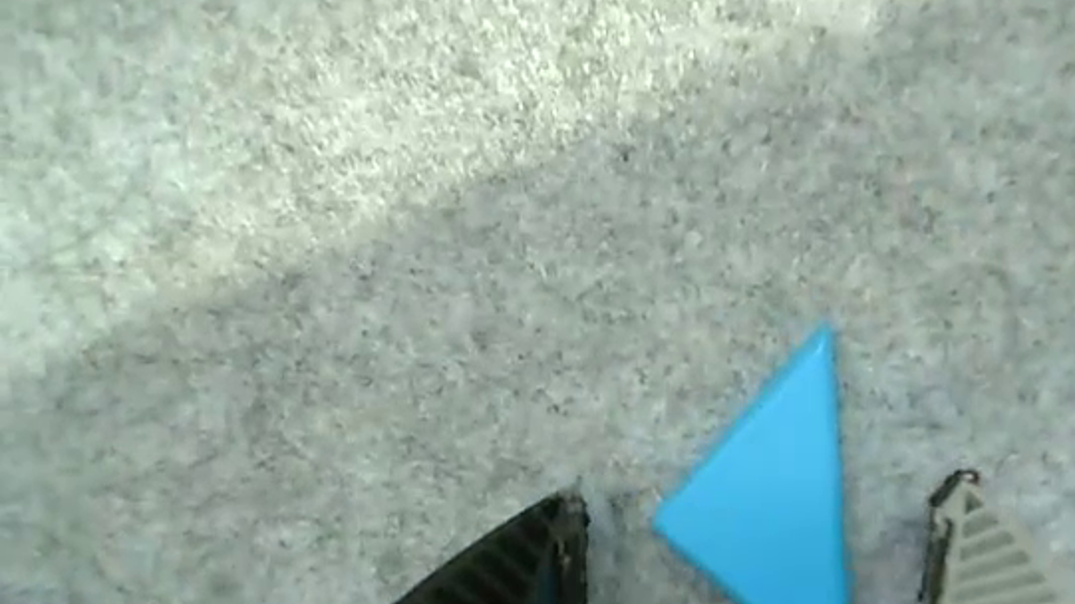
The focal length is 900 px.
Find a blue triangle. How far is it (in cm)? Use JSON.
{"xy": [773, 509], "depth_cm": 11.3}
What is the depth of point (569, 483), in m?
0.126
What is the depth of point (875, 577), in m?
0.122
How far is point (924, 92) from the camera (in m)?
0.115
